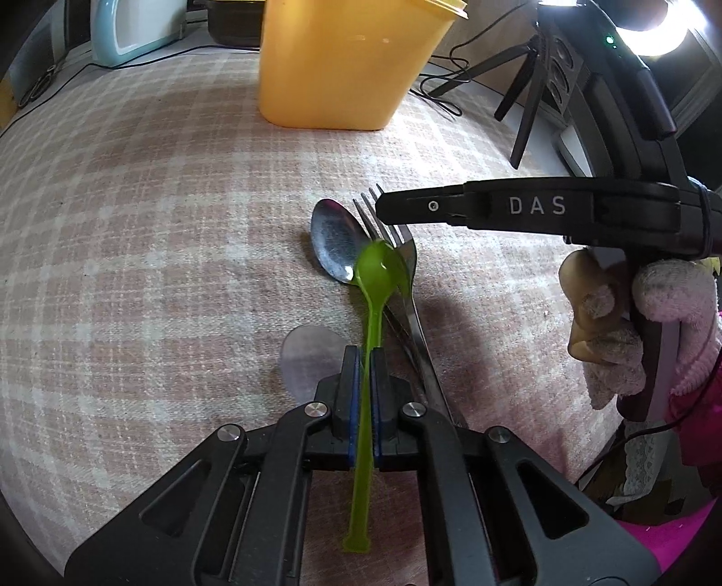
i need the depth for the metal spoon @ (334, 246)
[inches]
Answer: Around 5.9 in
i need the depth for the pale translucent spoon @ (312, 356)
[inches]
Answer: Around 5.2 in
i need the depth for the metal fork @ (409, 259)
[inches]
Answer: Around 6.2 in
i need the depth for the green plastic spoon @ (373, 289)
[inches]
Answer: Around 5.8 in
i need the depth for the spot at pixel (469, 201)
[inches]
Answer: Around 3.9 in
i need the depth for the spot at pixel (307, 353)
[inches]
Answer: Around 5.2 in
